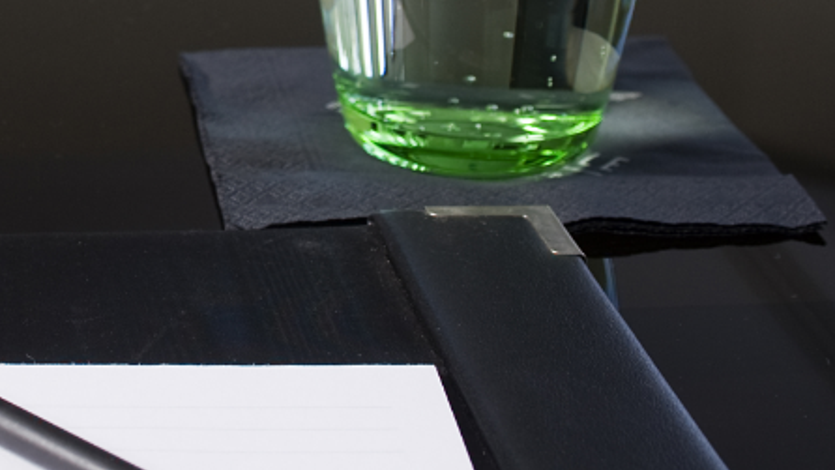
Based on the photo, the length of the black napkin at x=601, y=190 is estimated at 12.7 centimetres.
